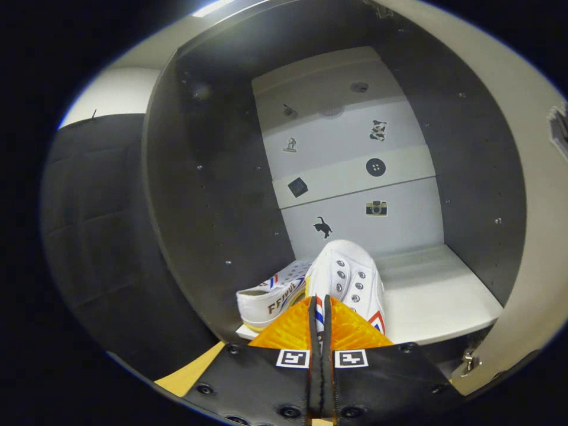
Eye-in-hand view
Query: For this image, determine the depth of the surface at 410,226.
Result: The distance between the camera and the surface at 410,226 comes out to 31.9 cm.
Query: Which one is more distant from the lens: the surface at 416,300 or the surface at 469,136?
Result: For the surface at 416,300 versus the surface at 469,136, the deeper object is the surface at 416,300.
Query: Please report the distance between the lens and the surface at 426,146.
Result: Along the camera's viewing axis, the surface at 426,146 is 27.8 cm out.
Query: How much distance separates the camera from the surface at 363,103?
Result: The distance from the camera to the surface at 363,103 is 32.2 cm.
